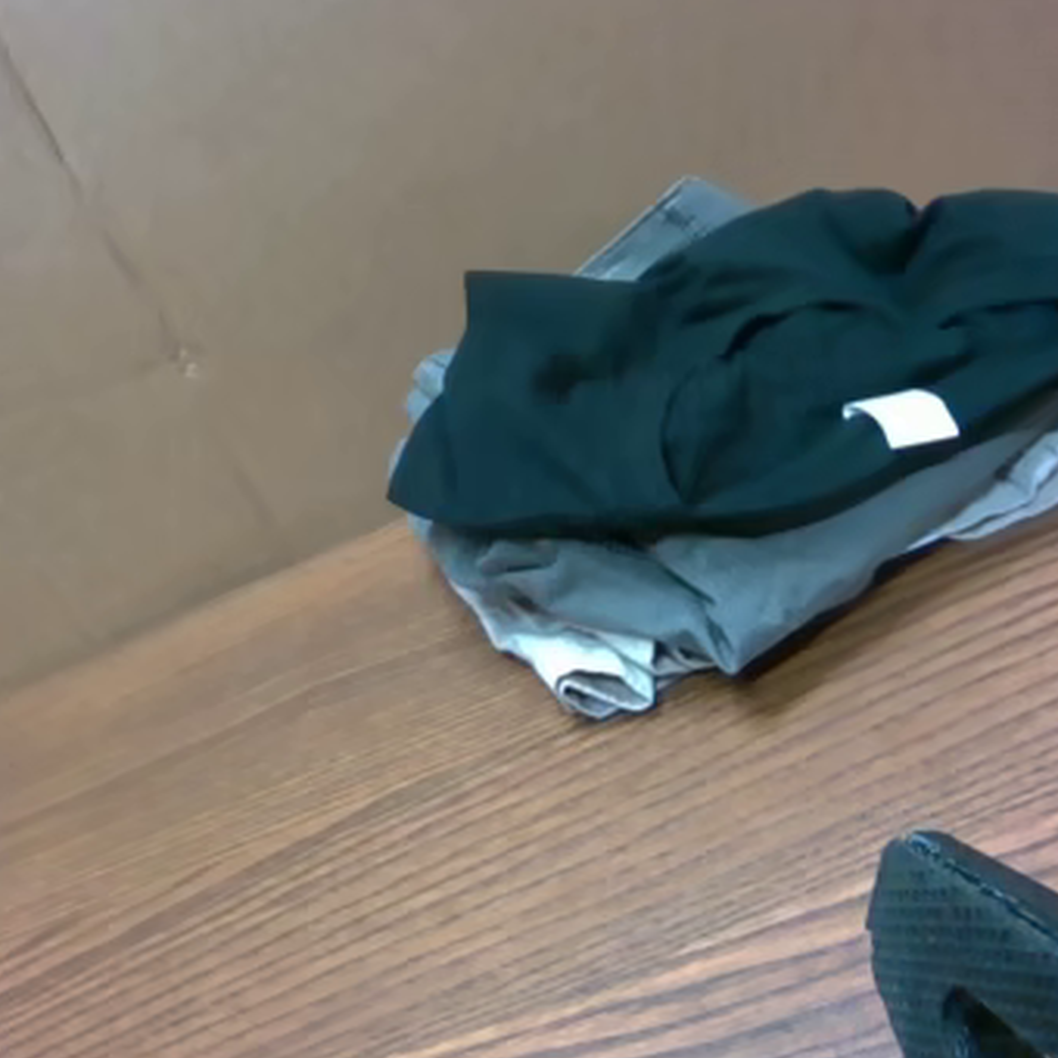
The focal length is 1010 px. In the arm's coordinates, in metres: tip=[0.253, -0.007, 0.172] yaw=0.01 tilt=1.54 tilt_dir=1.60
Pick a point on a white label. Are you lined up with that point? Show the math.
White label: at (916, 421)
Spot straight below the gripper: below the picture
Gap right in the picture: about 0.142 m
Gap up in the picture: about 0.267 m
Picture right, in the arm's axes = (cos(yaw), sin(yaw)) = (cos(0.01), sin(0.01)) = (1.000, 0.010)
Picture up, in the arm's axes = (-sin(yaw), cos(yaw)) = (-0.010, 1.000)
Move = gap right * picture right + gap up * picture up = 0.142 * (1.000, 0.010) + 0.267 * (-0.010, 1.000) = (0.139, 0.268) m
Goal = tip + move = (0.253, -0.007) + (0.139, 0.268) = (0.392, 0.261) m
Length of the move = sqrt(0.139^2 + 0.268^2) = 0.302 m
Lined up (within 0.02 m)? 0.302 >= 0.02, so no
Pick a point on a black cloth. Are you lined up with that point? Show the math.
Black cloth: at (633, 418)
Spot straight below the gripper: below the picture
Gap right in the picture: about 0.052 m
Gap up in the picture: about 0.292 m
Picture right, in the arm's axes = (cos(yaw), sin(yaw)) = (cos(0.01), sin(0.01)) = (1.000, 0.010)
Picture up, in the arm's axes = (-sin(yaw), cos(yaw)) = (-0.010, 1.000)
Move = gap right * picture right + gap up * picture up = 0.052 * (1.000, 0.010) + 0.292 * (-0.010, 1.000) = (0.049, 0.293) m
Goal = tip + move = (0.253, -0.007) + (0.049, 0.293) = (0.302, 0.286) m
Length of the move = sqrt(0.049^2 + 0.293^2) = 0.297 m
Lined up (within 0.02 m)? 0.297 >= 0.02, so no
